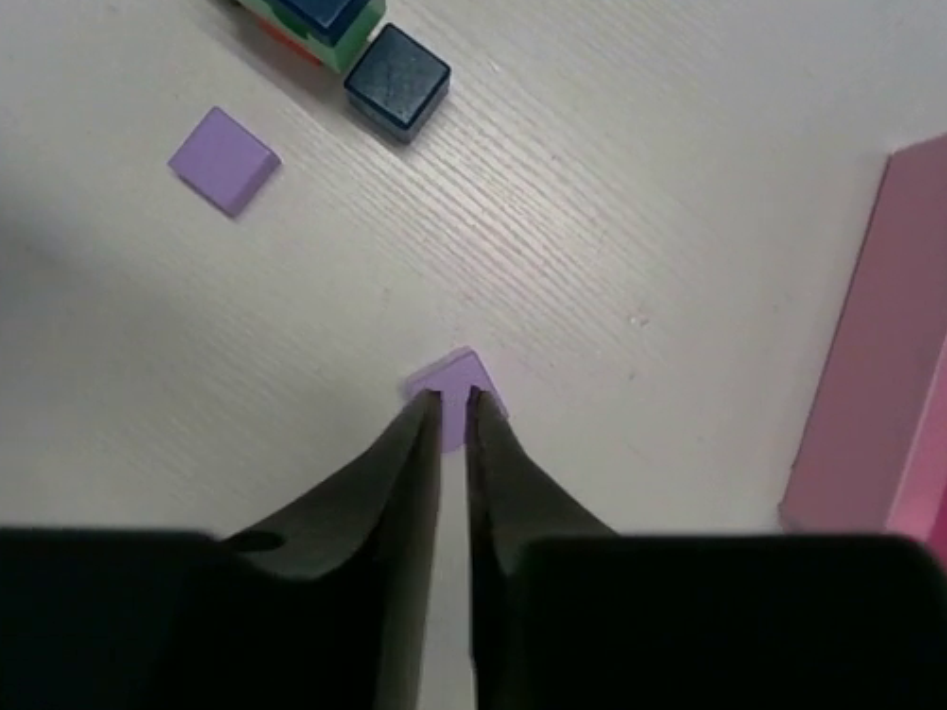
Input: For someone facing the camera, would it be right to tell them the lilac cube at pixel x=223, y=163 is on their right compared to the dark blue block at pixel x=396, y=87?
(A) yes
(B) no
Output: (A) yes
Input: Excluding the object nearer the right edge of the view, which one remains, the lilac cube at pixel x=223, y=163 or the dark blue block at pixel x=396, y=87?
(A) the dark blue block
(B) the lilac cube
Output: (B) the lilac cube
